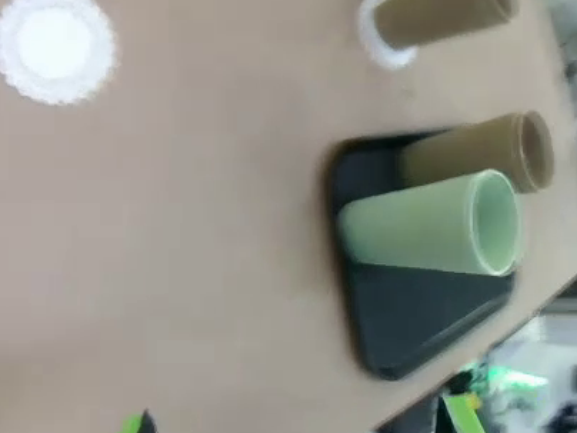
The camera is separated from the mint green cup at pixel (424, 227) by 41.9 centimetres.
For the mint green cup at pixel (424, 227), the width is 7.4 centimetres.
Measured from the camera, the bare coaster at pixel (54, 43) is 35.1 centimetres away.
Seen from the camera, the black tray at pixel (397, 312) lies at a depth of 55.5 centimetres.
